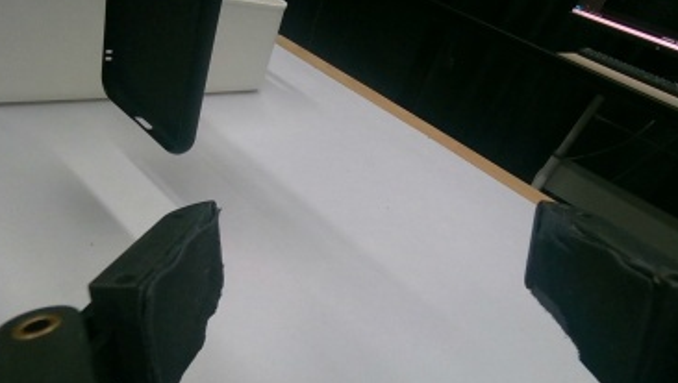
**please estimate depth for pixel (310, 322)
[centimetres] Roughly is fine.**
Roughly 22 centimetres

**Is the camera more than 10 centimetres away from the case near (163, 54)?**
Yes

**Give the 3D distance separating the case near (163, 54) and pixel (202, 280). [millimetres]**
Roughly 151 millimetres

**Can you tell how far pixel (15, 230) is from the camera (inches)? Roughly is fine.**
Roughly 8 inches

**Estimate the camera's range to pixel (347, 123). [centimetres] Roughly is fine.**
Roughly 45 centimetres

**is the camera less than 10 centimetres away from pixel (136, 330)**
Yes

